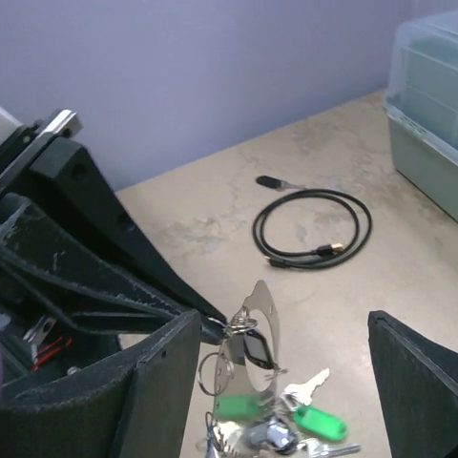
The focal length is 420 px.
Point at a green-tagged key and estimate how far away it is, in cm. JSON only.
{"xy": [314, 420], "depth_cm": 36.9}
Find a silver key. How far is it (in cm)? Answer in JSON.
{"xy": [301, 391], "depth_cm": 39.6}
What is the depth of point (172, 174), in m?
0.72
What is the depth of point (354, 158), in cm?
68.4
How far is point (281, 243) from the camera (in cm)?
55.3
